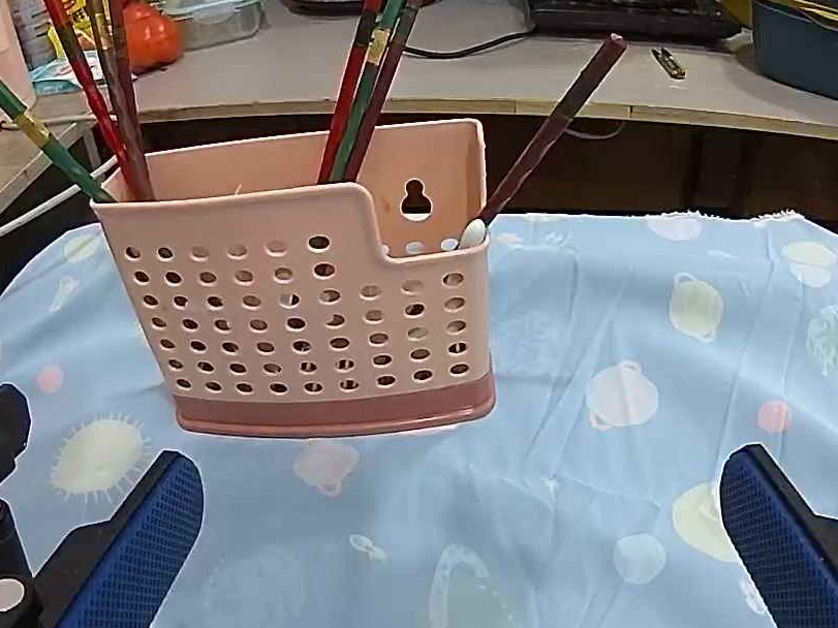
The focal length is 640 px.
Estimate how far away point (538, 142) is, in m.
0.256
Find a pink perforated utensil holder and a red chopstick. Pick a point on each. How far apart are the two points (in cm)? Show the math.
Pink perforated utensil holder: at (271, 301), depth ≈ 28.6 cm
Red chopstick: at (340, 124), depth ≈ 30.0 cm
Difference in the image plane ≈ 9.0 cm
Depth difference = 30.0 - 28.6 = 1.4 cm
Total distance = √(difference in the image plane² + depth difference²) = √(9.0² + 1.4²) = 9.1 cm
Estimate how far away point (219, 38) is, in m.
0.797
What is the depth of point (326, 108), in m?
0.633
